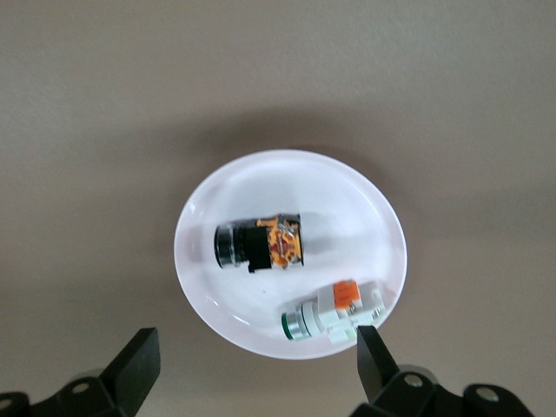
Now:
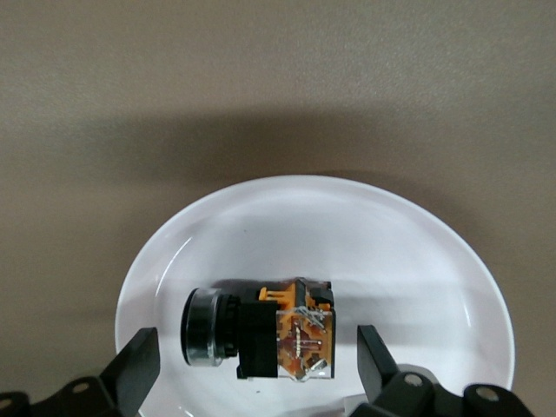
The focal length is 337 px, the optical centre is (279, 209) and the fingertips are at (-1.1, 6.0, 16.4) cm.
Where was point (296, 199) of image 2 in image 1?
[275, 165]
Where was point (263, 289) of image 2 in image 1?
[259, 220]
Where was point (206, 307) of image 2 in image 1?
[227, 234]
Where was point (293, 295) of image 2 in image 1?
[276, 221]
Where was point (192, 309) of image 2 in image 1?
[219, 236]
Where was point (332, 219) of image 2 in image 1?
[296, 176]
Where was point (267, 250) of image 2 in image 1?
[259, 198]
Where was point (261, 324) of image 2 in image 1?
[258, 237]
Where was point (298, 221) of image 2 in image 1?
[276, 179]
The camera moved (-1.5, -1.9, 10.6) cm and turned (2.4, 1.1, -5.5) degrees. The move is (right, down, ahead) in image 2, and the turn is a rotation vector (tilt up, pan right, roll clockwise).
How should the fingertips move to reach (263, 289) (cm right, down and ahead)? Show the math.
In image 1: (259, 220)
Lens distortion: small
Corrected for the turn = (259, 220) rotated by (-2.4, -1.1, 5.5) degrees = (251, 232)
Shift in y = 232 − 289 = -57 px
Pixels from centre = 232 − 209 = 23 px
Depth = (focal length × move down − pixels from centre × move ahead) / shift = (337 × (-1.9) − 23 × 10.6) / (-57) = (-640.3 − 243.8) / (-57) = -884.1 / (-57) = 15.5 cm
Right of the camera = (x − centre x) × depth / focal length = (263 − 279) × 15.5 / 337 = -0.7 cm
Down from the camera = (y − centre y) × depth / focal length = (289 − 209) × 15.5 / 337 = 3.7 cm
From the fingertips = (right, down, depth) − fingertips = (-0.7, 3.7, 15.5) − (-1.1, 6.0, 16.4) = (0.4, -2.3, -0.9) cm
Between the fingers? no
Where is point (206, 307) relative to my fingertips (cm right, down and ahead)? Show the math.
In image 1: (227, 234)
Lens distortion: small
Corrected for the turn = (227, 234) rotated by (-2.4, -1.1, 5.5) degrees = (217, 243)
Shift in y = 243 − 307 = -64 px
Pixels from centre = 243 − 209 = 34 px
Depth = (focal length × move down − pixels from centre × move ahead) / shift = (337 × (-1.9) − 34 × 10.6) / (-64) = (-640.3 − 360.4) / (-64) = -1000.7 / (-64) = 15.6 cm
Right of the camera = (x − centre x) × depth / focal length = (206 − 279) × 15.6 / 337 = -3.4 cm
Down from the camera = (y − centre y) × depth / focal length = (307 − 209) × 15.6 / 337 = 4.5 cm
From the fingertips = (right, down, depth) − fingertips = (-3.4, 4.5, 15.6) − (-1.1, 6.0, 16.4) = (-2.3, -1.5, -0.8) cm
Between the fingers? maybe
